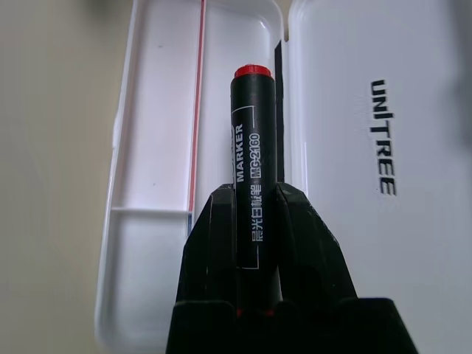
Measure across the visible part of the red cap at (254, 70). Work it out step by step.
True size ≈ 1.2 cm
Endpoints: (236, 71), (269, 70)
Size in the image = √((269 − 236)² + (71 − 70)²) = 33 px
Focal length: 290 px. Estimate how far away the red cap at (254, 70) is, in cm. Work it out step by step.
Distance = focal length × true size ÷ size in the image = 290 × 1.2 ÷ 33 = 10.5 cm
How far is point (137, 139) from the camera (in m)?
0.145
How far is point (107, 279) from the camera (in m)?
0.129
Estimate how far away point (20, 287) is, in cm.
12.3
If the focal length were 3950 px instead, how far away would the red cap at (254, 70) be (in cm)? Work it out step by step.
Distance = focal length × true size ÷ size in the image = 3950 × 1.2 ÷ 33 = 143.6 cm
